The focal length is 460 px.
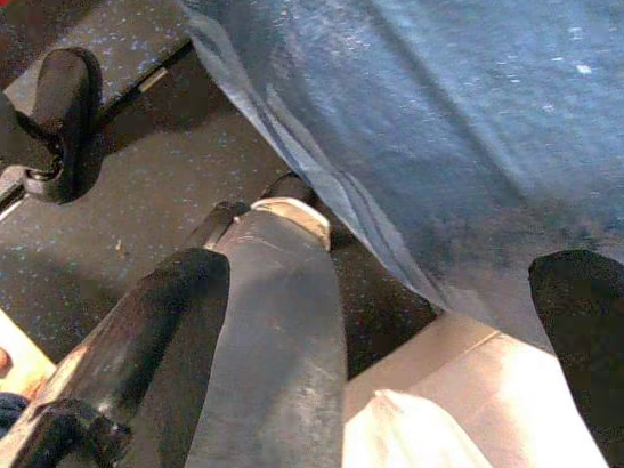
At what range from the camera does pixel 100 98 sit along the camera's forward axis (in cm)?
58.5

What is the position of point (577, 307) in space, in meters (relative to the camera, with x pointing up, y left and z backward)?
(-0.014, -0.049, -0.084)

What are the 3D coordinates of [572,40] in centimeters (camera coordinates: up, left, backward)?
(3.3, -4.4, -7.6)

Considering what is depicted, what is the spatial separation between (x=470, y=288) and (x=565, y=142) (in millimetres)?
109

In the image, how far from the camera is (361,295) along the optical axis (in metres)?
0.638

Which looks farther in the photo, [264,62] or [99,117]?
[99,117]

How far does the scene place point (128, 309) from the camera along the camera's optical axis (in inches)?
2.76

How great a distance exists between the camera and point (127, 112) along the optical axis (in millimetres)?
589

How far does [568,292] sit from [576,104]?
0.035m

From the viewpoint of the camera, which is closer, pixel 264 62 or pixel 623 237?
pixel 623 237

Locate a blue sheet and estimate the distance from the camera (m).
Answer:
[466, 87], 0.099 m

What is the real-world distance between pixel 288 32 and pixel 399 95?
0.055 m

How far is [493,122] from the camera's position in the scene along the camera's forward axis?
0.100 metres

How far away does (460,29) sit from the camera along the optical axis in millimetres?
91

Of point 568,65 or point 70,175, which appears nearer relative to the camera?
point 568,65

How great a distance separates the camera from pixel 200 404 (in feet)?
0.276

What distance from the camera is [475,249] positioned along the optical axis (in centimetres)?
15.9

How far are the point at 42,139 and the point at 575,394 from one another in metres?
0.579
